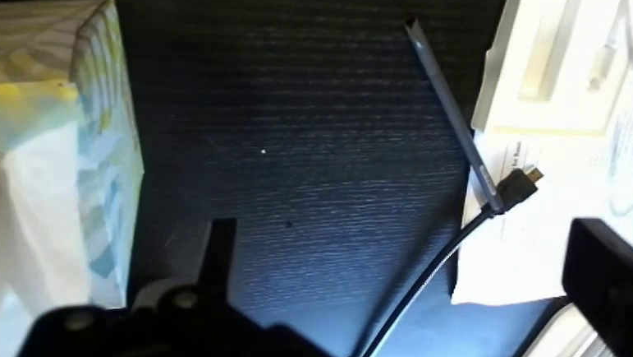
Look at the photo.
**Question:** For the log: distance between the wood-grained black desk at pixel (291,82) and point (307,150) (inches)? Just the number.
**Answer:** 1.9

**Question:** i need the depth for point (529,354)
In inches, please. Just the number.
**Answer:** 21.1

**Question:** Is point (307,150) nearer than 10 inches to the camera or not? True or false?
**Answer:** false

**Question:** Say the depth of the wood-grained black desk at pixel (291,82). In inches, please. Just the number.
**Answer:** 14.8

**Question:** Point (439,181) vs point (399,24): is the first one farther from the camera? True or false?
**Answer:** true

**Question:** Depth of point (158,234) from the viewer (inches)? Just the number.
**Answer:** 16.2

**Question:** What's the as-the-crow-flies distance from point (399,24) to point (439,181) (inches)? Just the number.
**Answer:** 4.7

